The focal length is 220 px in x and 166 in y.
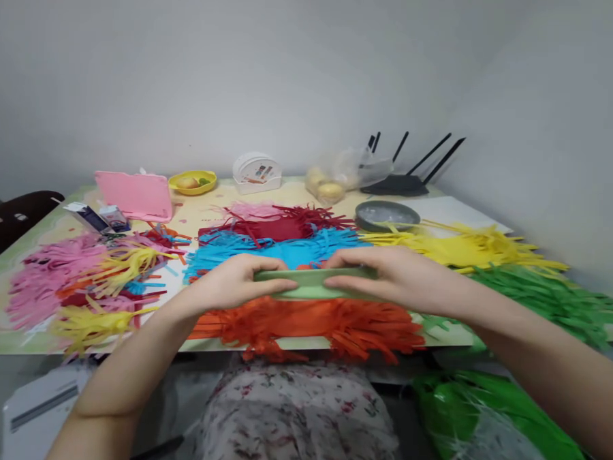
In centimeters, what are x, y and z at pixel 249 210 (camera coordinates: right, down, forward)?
(-19.1, -9.1, 71.5)

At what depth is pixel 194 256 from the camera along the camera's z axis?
523mm

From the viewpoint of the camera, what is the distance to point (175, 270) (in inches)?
18.77

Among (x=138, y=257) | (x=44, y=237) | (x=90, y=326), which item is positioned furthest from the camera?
(x=44, y=237)

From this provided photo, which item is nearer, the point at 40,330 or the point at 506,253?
the point at 40,330

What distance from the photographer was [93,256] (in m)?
0.432

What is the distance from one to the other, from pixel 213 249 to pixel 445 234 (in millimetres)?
631

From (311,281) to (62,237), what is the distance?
2.645 ft

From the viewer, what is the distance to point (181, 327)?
0.644ft

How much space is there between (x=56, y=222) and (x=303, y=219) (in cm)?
84.6

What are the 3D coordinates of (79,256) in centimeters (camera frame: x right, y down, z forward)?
(-57.8, 9.2, 42.3)

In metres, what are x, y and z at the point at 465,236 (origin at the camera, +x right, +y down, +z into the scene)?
(0.405, 0.026, 0.722)

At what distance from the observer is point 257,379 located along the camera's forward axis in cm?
49.2

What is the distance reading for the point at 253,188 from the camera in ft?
2.753

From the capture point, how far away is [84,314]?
1.046ft

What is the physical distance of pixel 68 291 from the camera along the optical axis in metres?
0.348

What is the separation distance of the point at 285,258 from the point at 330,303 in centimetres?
16.9

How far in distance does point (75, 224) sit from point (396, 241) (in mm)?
989

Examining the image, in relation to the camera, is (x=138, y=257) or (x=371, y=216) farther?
(x=371, y=216)

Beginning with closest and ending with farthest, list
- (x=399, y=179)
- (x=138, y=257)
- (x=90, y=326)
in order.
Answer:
(x=90, y=326)
(x=138, y=257)
(x=399, y=179)

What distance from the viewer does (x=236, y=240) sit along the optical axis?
54.4 cm

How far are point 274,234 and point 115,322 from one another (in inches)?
17.82

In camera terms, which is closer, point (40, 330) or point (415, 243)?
point (40, 330)
